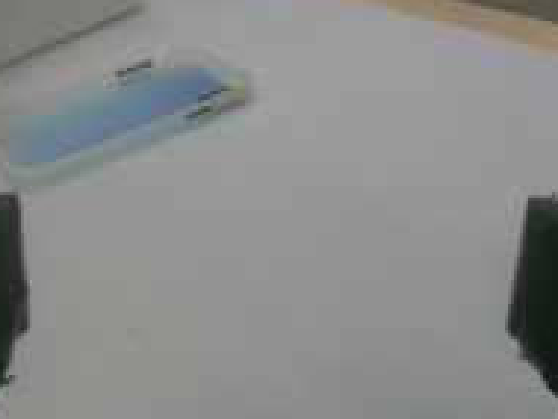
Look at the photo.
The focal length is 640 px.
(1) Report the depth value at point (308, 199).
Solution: about 30.3 cm
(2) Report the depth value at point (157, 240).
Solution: about 28.0 cm
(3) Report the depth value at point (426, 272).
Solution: about 26.8 cm
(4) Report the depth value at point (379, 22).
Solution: about 45.6 cm
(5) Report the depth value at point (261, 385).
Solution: about 22.5 cm
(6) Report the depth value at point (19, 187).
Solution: about 30.7 cm
